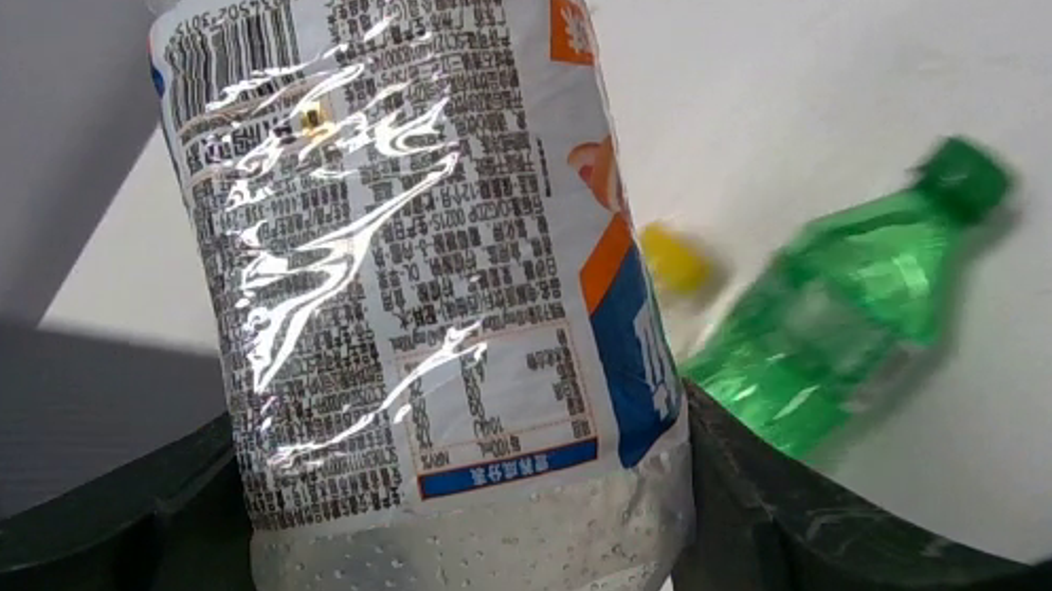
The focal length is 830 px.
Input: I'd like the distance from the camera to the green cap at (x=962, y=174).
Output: 28.4 cm, roughly.
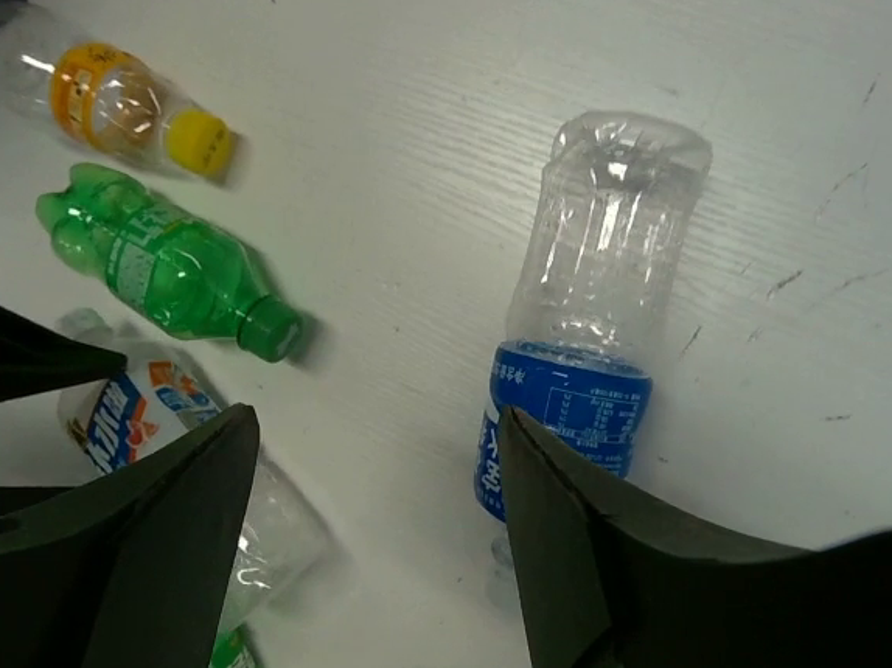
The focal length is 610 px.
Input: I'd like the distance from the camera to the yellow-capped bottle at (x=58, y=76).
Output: 32.0 cm, roughly.
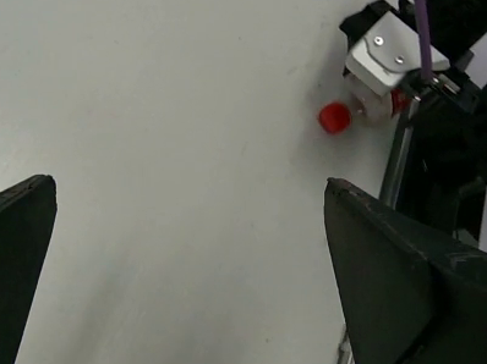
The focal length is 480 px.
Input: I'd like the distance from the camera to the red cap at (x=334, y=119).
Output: 49.8 cm, roughly.
